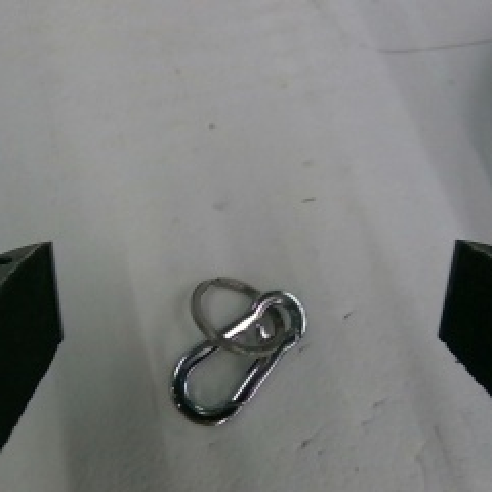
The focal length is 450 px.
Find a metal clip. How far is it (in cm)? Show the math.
Location: (288, 333)
Endpoints: (220, 422), (255, 290)
Size in pixels = √((255 − 220)² + (422 − 290)²) = 137 px
Real size ≈ 4.2 cm
Depth = focal length × real size ÷ size in pixels = 450 × 4.2 ÷ 137 = 13.8 cm
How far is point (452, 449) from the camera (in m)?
0.137
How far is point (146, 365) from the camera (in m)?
0.134
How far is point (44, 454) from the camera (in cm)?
12.4
